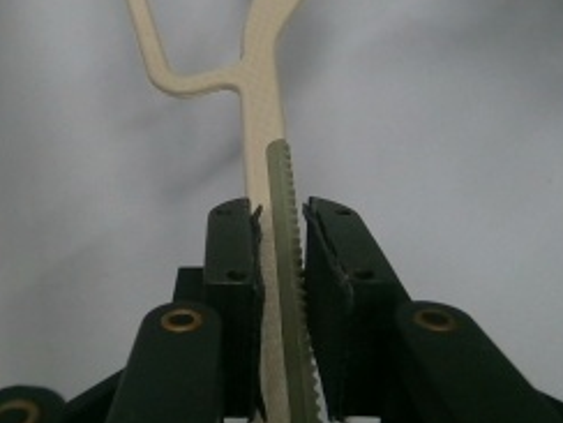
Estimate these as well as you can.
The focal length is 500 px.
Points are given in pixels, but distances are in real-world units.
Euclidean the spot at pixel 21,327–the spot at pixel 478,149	0.15 m
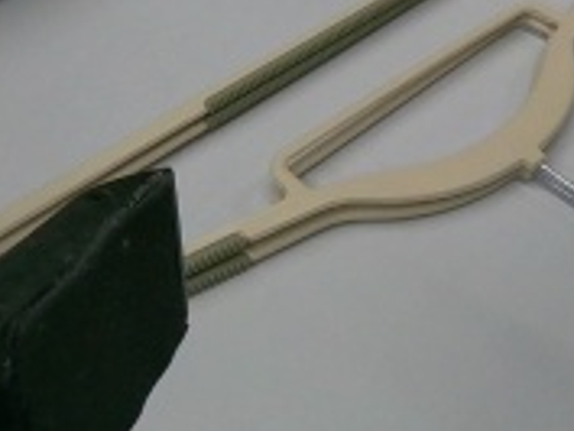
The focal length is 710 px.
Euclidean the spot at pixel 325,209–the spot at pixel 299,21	0.14 m
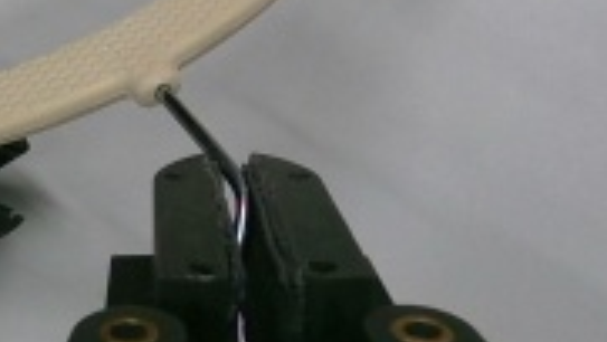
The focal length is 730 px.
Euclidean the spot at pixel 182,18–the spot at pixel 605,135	0.11 m
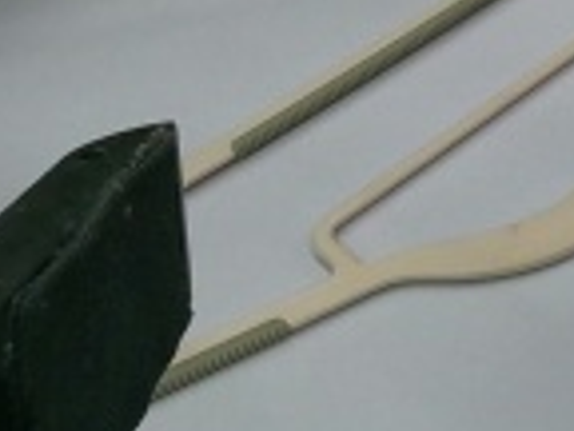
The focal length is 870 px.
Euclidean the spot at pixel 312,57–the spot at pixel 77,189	0.27 m
